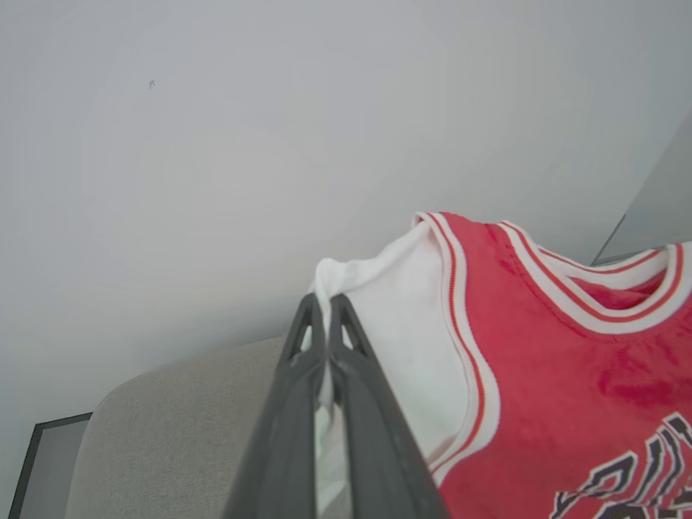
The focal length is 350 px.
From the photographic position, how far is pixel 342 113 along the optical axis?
41.0 centimetres

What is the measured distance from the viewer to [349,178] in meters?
0.47

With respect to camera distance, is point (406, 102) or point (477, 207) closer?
point (406, 102)

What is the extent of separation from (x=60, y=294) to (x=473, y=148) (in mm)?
622

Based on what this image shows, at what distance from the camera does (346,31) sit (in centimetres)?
35.3

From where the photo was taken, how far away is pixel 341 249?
56.0cm

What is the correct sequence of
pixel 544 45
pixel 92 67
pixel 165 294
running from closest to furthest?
pixel 92 67 < pixel 544 45 < pixel 165 294

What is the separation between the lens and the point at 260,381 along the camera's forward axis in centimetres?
45.2

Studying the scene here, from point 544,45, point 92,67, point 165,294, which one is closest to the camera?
point 92,67

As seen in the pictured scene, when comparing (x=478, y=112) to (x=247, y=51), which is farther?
(x=478, y=112)

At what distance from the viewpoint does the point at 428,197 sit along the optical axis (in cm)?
52.7

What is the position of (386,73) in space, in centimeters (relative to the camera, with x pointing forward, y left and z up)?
(39.0, -4.5, 20.9)

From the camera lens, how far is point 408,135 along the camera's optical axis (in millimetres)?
450

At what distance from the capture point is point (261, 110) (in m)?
0.39

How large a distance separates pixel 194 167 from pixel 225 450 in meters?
0.33

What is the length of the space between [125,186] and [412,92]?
361mm

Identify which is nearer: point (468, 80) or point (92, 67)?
point (92, 67)

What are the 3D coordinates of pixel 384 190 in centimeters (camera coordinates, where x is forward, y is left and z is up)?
(50.2, -5.4, 9.8)

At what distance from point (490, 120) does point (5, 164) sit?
0.58 meters

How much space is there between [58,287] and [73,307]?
0.144ft

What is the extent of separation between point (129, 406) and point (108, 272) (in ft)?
0.63

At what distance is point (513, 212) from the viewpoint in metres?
0.59

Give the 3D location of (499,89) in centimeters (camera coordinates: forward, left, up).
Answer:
(43.4, -18.9, 20.9)
